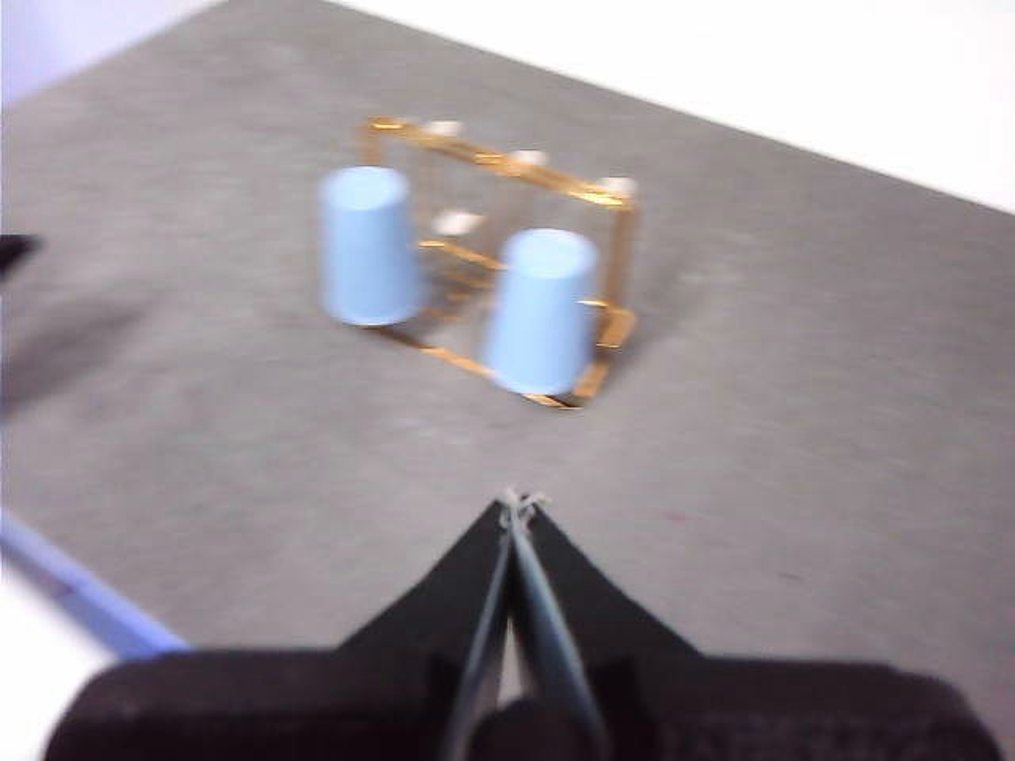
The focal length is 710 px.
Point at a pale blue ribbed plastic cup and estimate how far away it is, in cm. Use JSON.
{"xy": [371, 270], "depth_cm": 54.0}
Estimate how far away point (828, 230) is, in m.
0.742
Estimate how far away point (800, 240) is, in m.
0.731
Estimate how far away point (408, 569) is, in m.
0.503
